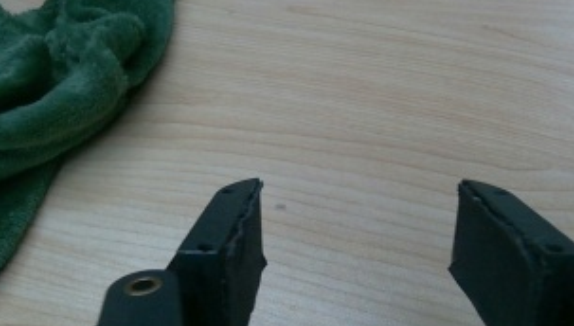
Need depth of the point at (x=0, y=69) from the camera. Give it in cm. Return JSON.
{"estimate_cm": 17.6}
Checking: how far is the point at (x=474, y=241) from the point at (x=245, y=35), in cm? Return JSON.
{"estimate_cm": 19.8}
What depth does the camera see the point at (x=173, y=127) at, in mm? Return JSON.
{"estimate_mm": 206}
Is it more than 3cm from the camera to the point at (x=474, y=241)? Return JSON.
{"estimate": true}
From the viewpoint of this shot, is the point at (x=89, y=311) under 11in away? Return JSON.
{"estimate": true}
